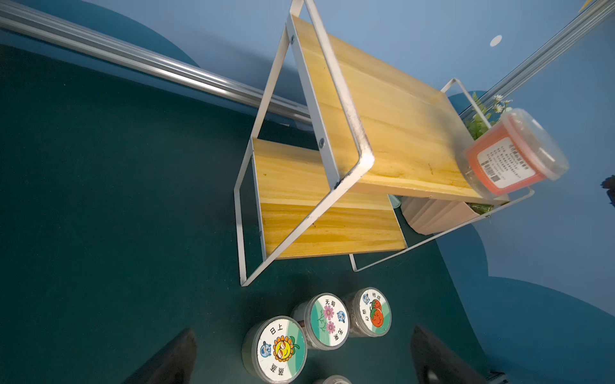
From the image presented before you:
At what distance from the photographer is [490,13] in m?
0.48

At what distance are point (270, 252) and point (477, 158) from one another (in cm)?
26.1

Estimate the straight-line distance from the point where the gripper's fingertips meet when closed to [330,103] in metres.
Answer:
0.16

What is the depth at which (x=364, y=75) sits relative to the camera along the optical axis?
244 mm

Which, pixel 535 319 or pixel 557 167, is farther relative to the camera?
pixel 535 319

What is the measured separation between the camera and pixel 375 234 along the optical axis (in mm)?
394

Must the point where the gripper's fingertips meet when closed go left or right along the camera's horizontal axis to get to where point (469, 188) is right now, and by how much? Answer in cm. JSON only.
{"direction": "right", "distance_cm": 18.3}

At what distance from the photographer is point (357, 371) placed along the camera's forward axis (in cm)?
43.3

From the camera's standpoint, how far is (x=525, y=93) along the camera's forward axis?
23.65 inches

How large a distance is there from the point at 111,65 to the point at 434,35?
0.72 meters

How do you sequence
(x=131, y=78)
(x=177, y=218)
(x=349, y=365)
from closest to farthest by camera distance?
(x=177, y=218) → (x=349, y=365) → (x=131, y=78)

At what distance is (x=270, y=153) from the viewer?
1.180 feet

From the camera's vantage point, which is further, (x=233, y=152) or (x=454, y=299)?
(x=454, y=299)

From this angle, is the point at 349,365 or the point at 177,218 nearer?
the point at 177,218

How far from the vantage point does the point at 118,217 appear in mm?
359

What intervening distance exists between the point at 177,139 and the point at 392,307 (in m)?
0.62

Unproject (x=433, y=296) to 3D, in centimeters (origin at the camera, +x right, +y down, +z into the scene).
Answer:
(37.3, 24.3, 61.7)

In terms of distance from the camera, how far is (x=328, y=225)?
0.35 meters

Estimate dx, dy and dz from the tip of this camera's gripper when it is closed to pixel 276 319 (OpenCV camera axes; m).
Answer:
(-0.042, 0.109, 0.228)

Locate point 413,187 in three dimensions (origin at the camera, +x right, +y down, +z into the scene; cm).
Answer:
(9.6, -1.6, 18.9)

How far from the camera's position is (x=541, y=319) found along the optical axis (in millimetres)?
558

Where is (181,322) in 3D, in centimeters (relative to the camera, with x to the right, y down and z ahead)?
(-19.3, 17.1, 33.8)

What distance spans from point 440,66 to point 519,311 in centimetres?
66.2

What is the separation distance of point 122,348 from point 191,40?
52.4cm

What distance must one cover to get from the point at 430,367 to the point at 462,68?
2.493ft

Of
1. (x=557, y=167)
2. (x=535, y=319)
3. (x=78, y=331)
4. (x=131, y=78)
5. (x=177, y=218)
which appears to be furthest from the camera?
(x=535, y=319)

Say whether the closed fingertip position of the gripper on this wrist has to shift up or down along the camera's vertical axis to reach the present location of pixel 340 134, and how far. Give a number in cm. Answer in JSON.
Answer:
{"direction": "up", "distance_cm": 10.4}
